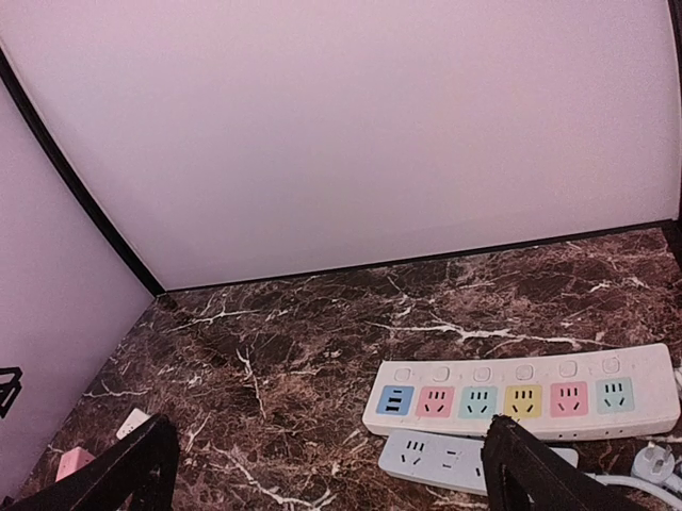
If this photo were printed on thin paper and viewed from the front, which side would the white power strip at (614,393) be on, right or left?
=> right
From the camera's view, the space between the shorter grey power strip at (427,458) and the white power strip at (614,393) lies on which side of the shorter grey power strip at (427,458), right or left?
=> right
